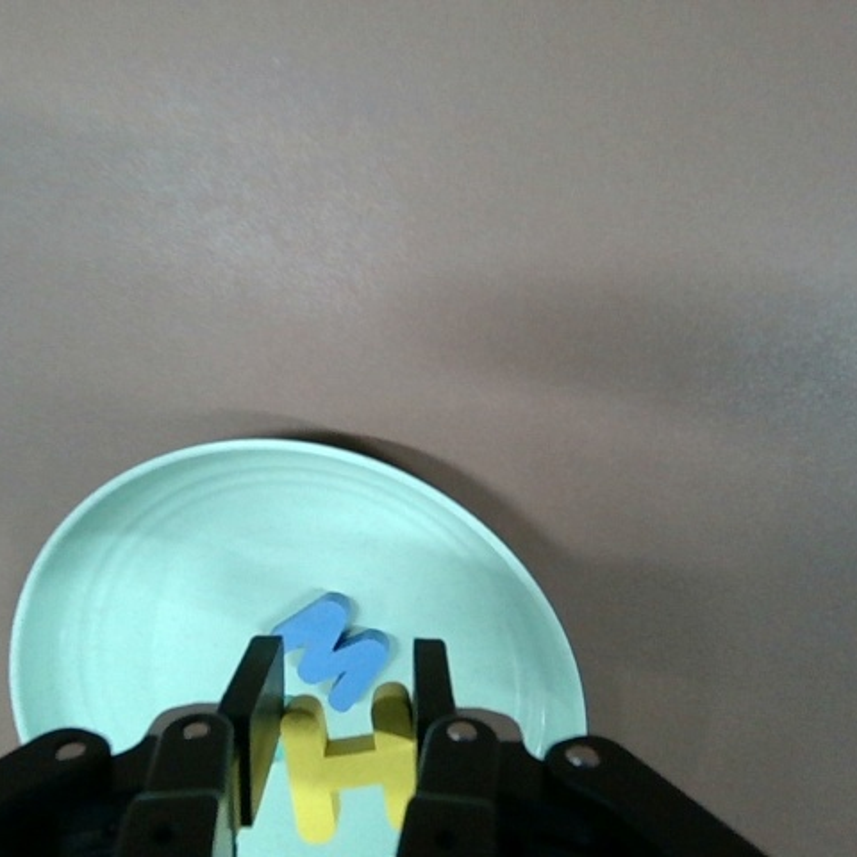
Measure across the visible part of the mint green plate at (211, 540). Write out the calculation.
Actual size ≈ 17.6 cm
Edge pixels: (22, 593), (545, 598)
Size in the image = √((545 - 22)² + (598 - 593)²) = 523 px
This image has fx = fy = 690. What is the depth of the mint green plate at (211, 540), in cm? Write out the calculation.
Distance = focal length × actual size / size in the image = 690 × 17.6 / 523 = 23.2 cm
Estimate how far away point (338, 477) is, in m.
0.225
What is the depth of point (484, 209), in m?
0.214
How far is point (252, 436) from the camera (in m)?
0.240
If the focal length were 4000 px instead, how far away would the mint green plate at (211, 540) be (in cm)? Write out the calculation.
Distance = focal length × actual size / size in the image = 4000 × 17.6 / 523 = 134.6 cm
